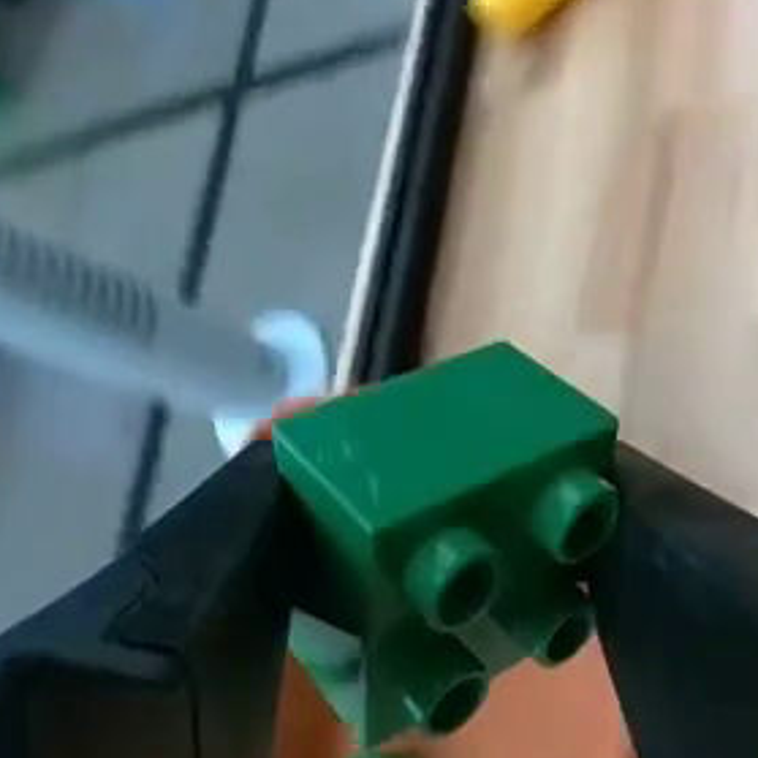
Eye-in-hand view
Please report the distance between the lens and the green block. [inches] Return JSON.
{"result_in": 3.3}
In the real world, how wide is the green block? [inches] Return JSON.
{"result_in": 1.2}
